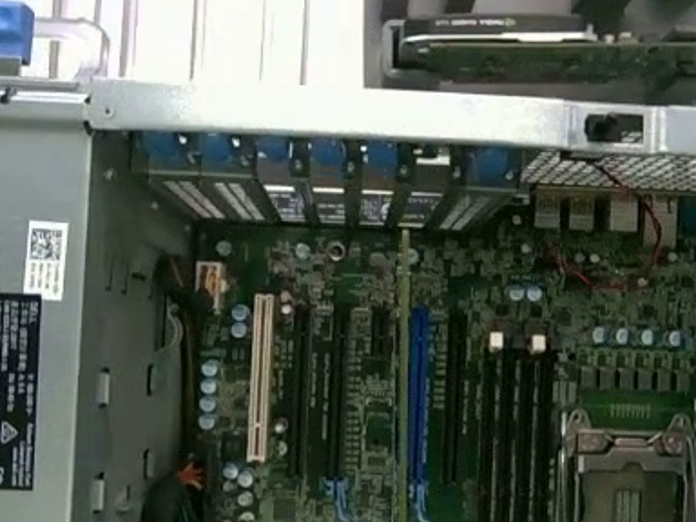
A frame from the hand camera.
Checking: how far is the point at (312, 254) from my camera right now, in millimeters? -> 384 millimeters
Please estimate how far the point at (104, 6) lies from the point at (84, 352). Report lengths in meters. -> 0.255 meters
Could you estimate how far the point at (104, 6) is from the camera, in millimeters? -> 419 millimeters
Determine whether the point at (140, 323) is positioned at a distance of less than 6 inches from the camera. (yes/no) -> no
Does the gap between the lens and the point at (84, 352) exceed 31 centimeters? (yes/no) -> no
